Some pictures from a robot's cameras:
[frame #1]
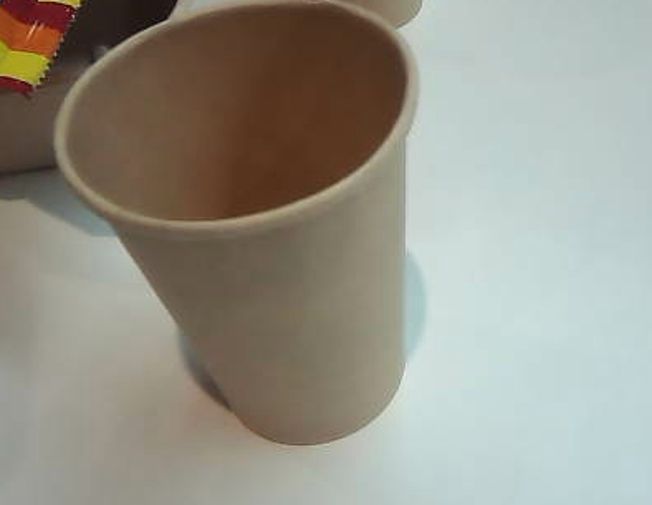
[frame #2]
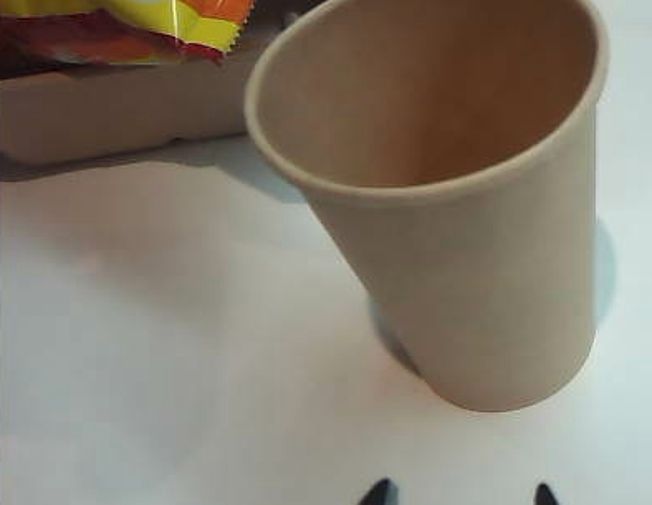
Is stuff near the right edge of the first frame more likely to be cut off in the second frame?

yes

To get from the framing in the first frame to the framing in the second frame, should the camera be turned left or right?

left

